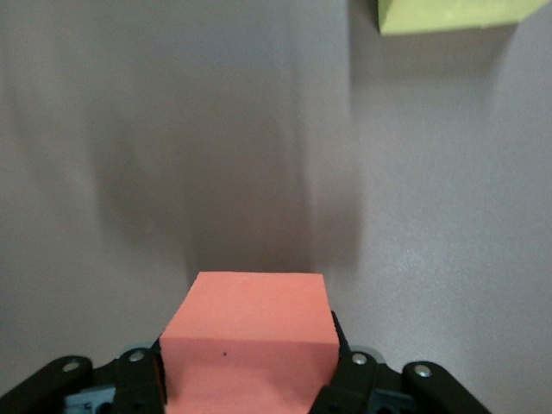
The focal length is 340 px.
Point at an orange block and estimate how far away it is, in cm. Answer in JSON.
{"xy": [251, 310], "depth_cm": 13.4}
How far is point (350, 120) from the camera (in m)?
0.168
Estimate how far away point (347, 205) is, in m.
0.176
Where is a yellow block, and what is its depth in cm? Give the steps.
Location: (448, 14)
Opposite edges: (372, 18), (526, 18)
Size in the image = 526 - 372 = 154 px
True size ~ 6.6 cm
Depth = focal length * true size / size in the image = 340 * 6.6 / 154 = 14.6 cm
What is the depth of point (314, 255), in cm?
18.3
